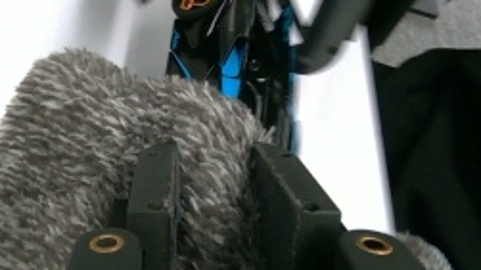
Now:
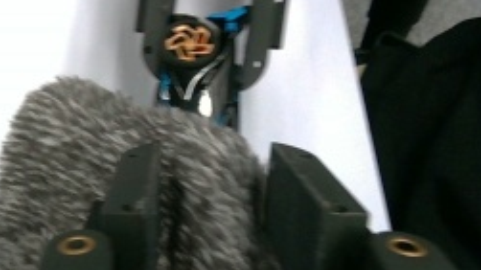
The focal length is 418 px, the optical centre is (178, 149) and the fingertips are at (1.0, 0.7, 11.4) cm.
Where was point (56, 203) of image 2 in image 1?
[57, 168]
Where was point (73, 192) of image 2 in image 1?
[75, 155]
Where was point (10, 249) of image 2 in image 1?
[5, 212]
